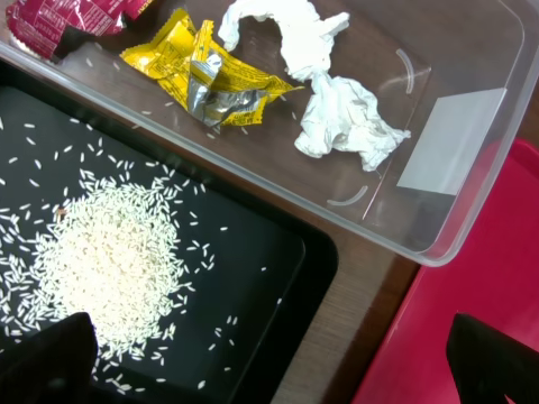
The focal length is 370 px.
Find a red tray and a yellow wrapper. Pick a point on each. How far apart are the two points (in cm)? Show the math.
Red tray: at (537, 276), depth ≈ 37.5 cm
Yellow wrapper: at (222, 89), depth ≈ 24.1 cm
Gap in the image plane ≈ 34.3 cm
Depth gap = 37.5 - 24.1 = 13.4 cm
Distance = √(gap in the image plane² + depth gap²) = √(34.3² + 13.4²) = 36.8 cm
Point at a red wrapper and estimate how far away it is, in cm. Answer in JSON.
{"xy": [40, 18], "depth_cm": 21.4}
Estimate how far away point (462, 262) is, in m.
0.346
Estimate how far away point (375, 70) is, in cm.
30.4
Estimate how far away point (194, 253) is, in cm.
27.2
